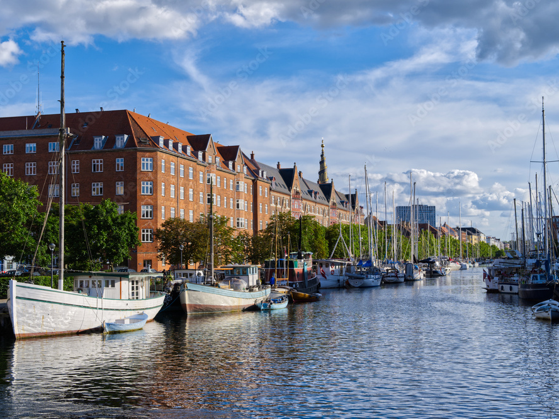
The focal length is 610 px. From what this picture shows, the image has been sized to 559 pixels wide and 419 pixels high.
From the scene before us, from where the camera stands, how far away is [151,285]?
6383 centimetres

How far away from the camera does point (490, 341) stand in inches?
1514

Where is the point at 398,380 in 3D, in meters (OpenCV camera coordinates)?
(5.26, 7.57, 26.77)

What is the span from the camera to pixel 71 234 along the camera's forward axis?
2573 inches

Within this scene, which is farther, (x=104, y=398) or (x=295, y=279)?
(x=295, y=279)

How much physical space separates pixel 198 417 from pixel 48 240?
46.2m

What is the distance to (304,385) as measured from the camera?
2591 cm

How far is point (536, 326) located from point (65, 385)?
35034mm

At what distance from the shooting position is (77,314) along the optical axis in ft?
125

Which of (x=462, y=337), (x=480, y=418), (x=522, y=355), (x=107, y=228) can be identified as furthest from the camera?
(x=107, y=228)

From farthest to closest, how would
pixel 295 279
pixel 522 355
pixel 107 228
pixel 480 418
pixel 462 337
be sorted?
pixel 295 279
pixel 107 228
pixel 462 337
pixel 522 355
pixel 480 418

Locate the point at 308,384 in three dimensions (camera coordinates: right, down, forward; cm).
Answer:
(123, 754, 2605)

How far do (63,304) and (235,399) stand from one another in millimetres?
18138

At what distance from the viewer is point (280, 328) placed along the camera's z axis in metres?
46.0

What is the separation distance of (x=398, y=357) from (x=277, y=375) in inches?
320

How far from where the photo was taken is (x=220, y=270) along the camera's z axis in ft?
240

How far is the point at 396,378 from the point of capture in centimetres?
2730

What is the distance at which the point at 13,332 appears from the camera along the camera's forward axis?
3537 centimetres

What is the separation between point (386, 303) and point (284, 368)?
4093cm

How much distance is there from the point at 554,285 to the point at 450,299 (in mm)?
15182

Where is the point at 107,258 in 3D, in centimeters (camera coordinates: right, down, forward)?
(-1906, 540, 6677)

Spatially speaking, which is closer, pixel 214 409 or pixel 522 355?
pixel 214 409
